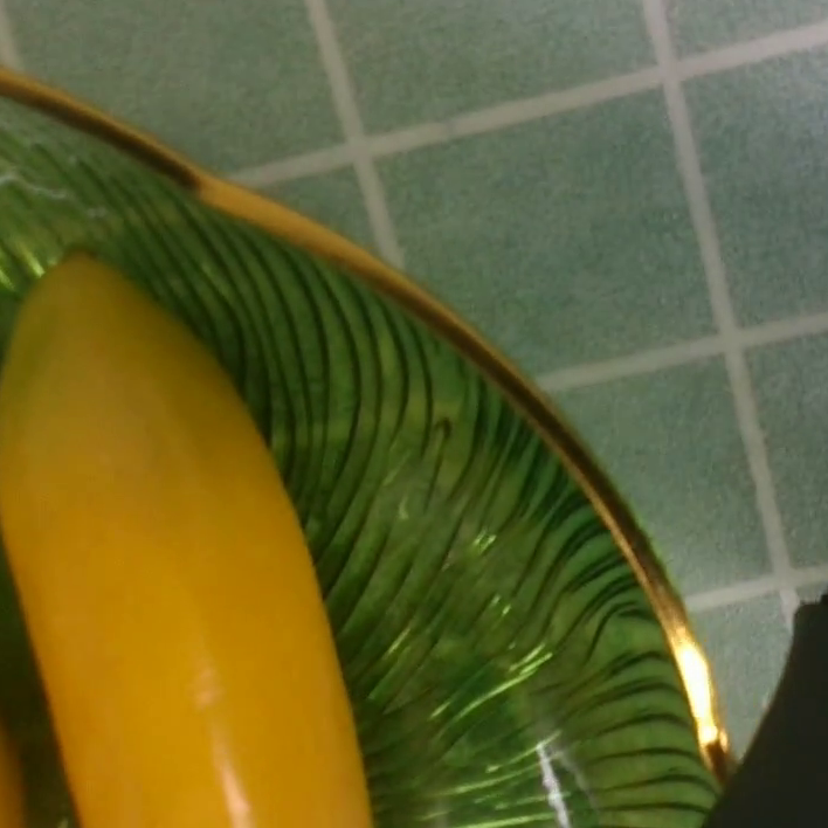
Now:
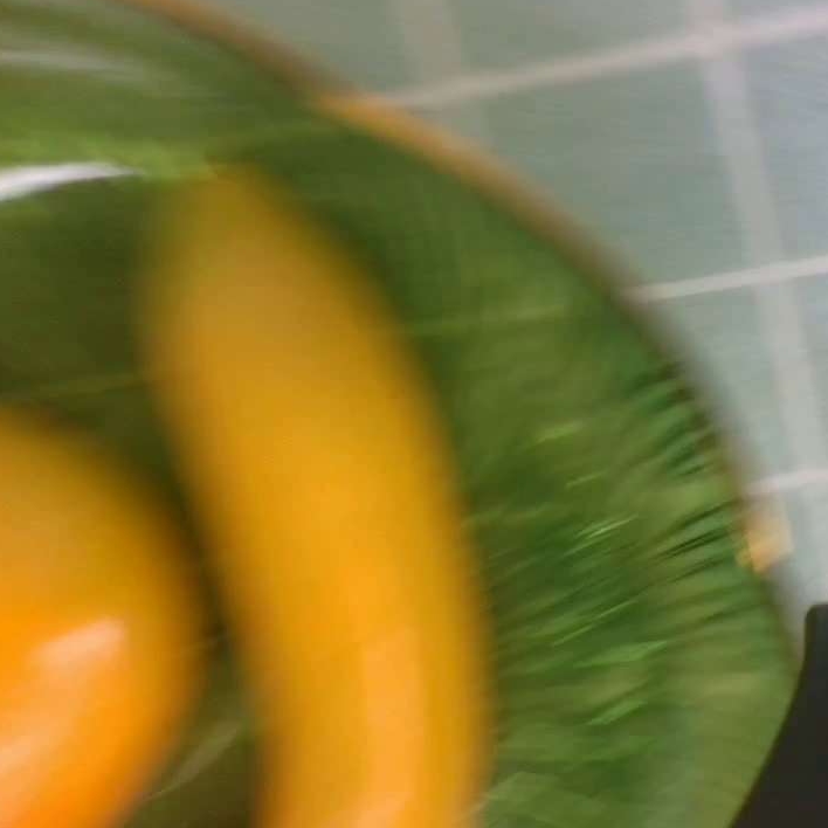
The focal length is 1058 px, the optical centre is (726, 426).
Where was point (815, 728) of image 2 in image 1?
on the gripper
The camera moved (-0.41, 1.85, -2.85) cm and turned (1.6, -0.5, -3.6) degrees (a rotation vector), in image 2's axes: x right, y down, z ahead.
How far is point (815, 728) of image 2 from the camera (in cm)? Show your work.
Same point in image 1: it moves with the camera, so can't triangulate
Depth ≈ 8.8 cm
